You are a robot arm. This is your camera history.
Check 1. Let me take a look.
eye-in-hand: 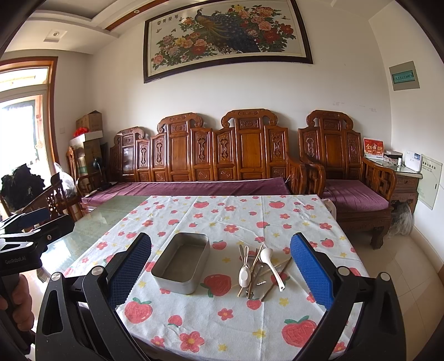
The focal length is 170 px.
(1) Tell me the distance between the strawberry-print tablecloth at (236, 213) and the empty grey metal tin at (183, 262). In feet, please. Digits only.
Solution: 1.2
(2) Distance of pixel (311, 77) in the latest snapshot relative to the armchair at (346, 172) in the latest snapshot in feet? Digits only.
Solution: 3.2
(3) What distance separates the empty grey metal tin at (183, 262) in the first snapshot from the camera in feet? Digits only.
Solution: 1.6
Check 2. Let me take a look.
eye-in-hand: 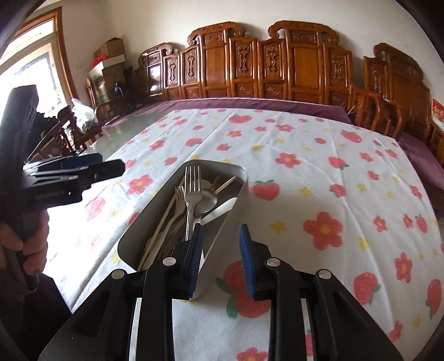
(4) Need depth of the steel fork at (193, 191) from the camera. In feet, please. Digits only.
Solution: 0.8
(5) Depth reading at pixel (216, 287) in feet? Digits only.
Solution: 0.6
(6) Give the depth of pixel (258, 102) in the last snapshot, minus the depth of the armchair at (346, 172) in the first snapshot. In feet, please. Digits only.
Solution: -0.9
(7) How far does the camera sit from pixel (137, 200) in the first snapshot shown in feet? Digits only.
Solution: 3.3
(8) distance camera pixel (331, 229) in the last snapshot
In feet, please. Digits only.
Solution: 0.7
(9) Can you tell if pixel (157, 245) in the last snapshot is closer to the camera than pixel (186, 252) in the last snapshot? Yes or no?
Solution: no
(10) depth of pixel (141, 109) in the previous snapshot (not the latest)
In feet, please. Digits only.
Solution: 5.5
